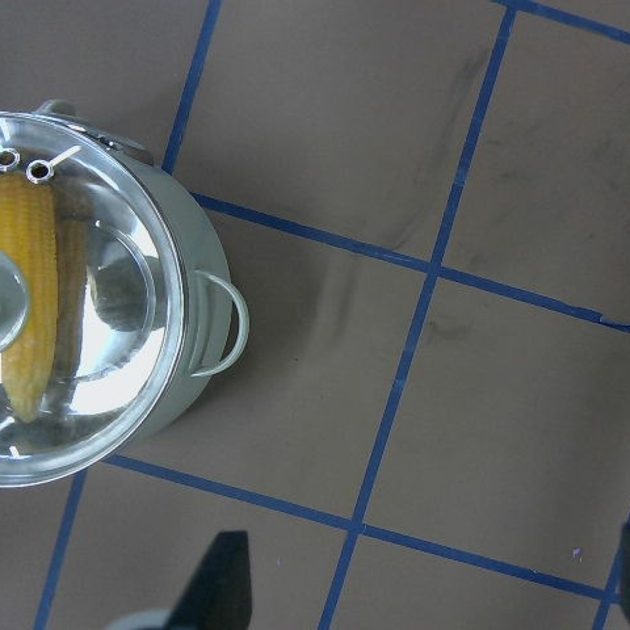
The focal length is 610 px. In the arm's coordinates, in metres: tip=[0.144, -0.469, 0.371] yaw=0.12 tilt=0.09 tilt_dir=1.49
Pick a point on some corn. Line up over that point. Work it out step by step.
Corn: at (16, 206)
Going straight down, the gripper lands at: (393, 380)
Offset right in the picture ≈ -0.256 m
Offset up in the picture ≈ 0.137 m
Picture right, in the arm's axes = (cos(yaw), sin(yaw)) = (cos(0.12), sin(0.12)) = (0.993, 0.120)
Picture up, in the arm's axes = (-sin(yaw), cos(yaw)) = (-0.120, 0.993)
Move = offset right · picture right + offset up · picture up = -0.256 · (0.993, 0.120) + 0.137 · (-0.120, 0.993) = (-0.271, 0.105) m
Goal = tip + move = (0.144, -0.469) + (-0.271, 0.105) = (-0.127, -0.364) m
Distance to move = √((-0.271)² + 0.105²) = 0.291 m
Lined up before the move (within 0.02 m)? 0.291 ≥ 0.02, so no
